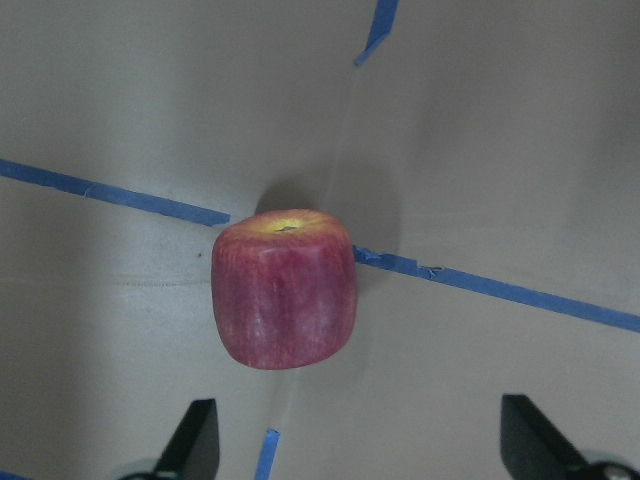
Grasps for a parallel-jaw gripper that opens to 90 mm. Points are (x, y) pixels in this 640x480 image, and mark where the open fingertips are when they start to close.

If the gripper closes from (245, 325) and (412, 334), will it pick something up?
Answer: No

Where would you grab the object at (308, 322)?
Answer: [[197, 283], [374, 285]]

